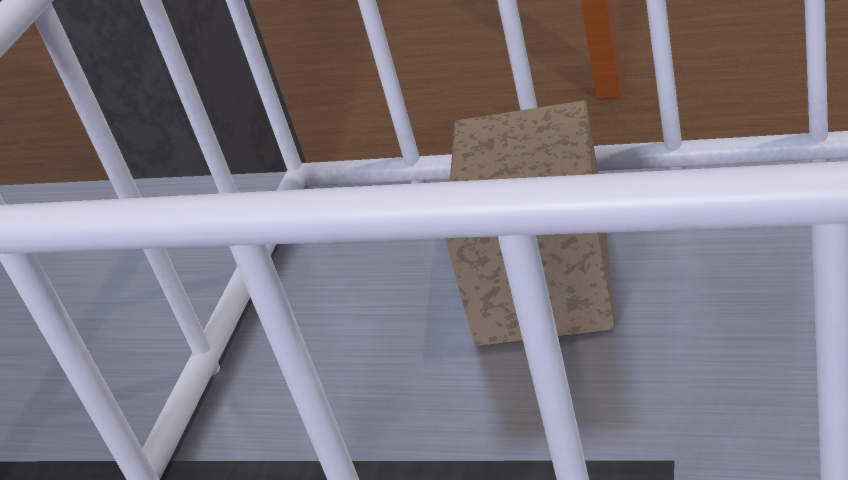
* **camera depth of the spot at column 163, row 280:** 0.36 m.
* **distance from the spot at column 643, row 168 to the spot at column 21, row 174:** 2.09 m.
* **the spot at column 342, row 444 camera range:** 0.24 m.
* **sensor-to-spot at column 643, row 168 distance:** 0.42 m.
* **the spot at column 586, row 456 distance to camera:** 0.33 m.
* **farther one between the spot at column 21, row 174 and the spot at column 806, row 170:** The spot at column 21, row 174.
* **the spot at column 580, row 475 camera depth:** 0.22 m.
